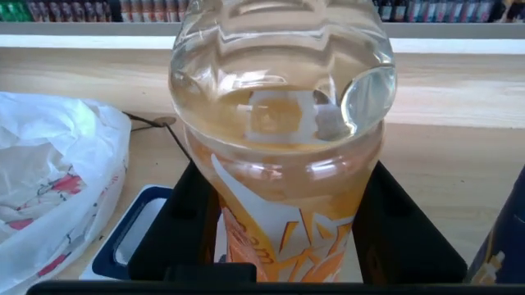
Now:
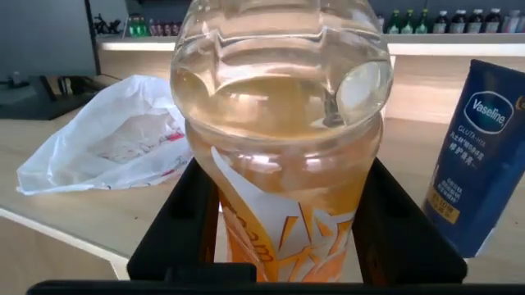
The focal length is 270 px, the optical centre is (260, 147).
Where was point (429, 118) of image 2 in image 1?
[391, 120]
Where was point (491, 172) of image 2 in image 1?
out of view
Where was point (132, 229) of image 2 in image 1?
out of view
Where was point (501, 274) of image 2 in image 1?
out of view
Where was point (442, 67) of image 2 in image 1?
[407, 62]
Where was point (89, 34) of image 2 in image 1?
out of view
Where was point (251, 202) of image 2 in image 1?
moved
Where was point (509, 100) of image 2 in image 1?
out of view
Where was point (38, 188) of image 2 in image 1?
out of view
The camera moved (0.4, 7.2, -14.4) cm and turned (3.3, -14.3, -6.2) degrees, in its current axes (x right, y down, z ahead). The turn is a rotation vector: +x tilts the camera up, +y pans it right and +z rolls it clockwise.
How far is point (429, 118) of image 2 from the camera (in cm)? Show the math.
In image 1: (391, 120)
Lens distortion: small
Corrected for the turn = (391, 120) rotated by (-3.3, 14.3, 6.2) degrees = (489, 153)
Disparity in x = 489 − 429 = 60 px
Pixels from centre = 489 − 260 = 229 px
Depth = (focal length × move right − pixels from centre × move ahead) / disparity = (270 × 0.4 − 229 × (-14.4)) / 60 = (108 − (-3297.6)) / 60 = 3405.6 / 60 = 56.8 cm
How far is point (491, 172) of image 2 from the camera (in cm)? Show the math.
In image 1: out of view, so can't triangulate
Depth ≈ 20.9 cm
